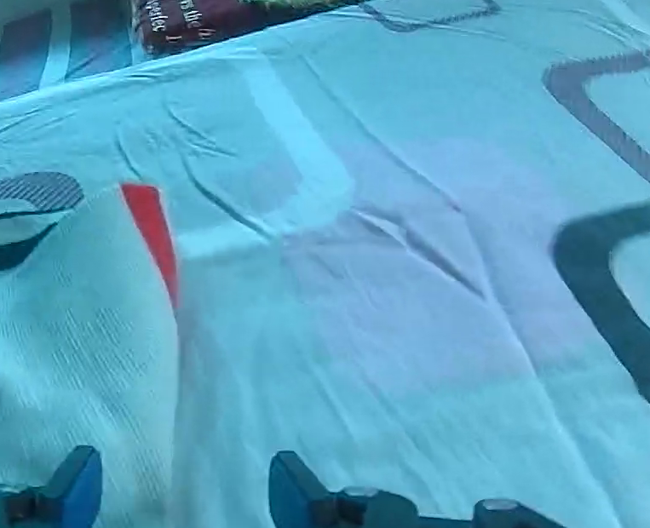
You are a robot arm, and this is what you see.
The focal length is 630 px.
Between the surface at x=370, y=298 and the surface at x=51, y=418, the distance is 0.138 meters.
In the real scene, the surface at x=473, y=65 and the surface at x=540, y=179 are separated by 0.136 meters, point to point.
Of the surface at x=51, y=418 and the surface at x=31, y=24, the camera is closer to the surface at x=51, y=418.
Ranking the surface at x=473, y=65 and the surface at x=611, y=427 by depth, the farther comes out as the surface at x=473, y=65.
In camera coordinates, the surface at x=540, y=179 has a depth of 0.335 meters.
The depth of the surface at x=34, y=342 is 0.224 meters.
The scene depth at the surface at x=370, y=298 is 0.268 meters.
